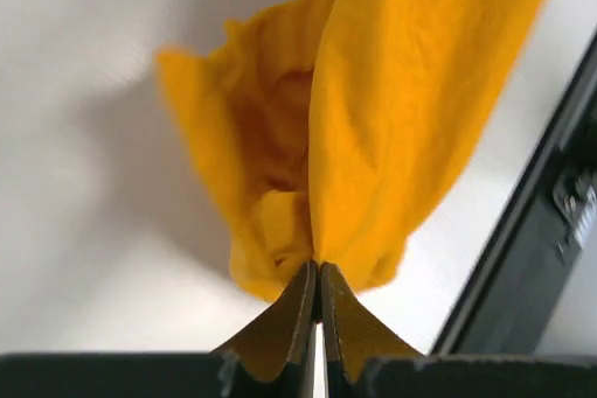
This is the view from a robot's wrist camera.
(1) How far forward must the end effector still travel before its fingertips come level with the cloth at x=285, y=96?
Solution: 16.0 cm.
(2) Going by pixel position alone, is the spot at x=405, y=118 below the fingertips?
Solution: No.
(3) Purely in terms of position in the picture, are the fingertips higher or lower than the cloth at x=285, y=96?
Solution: Lower.
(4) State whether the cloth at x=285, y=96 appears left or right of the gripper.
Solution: Left.
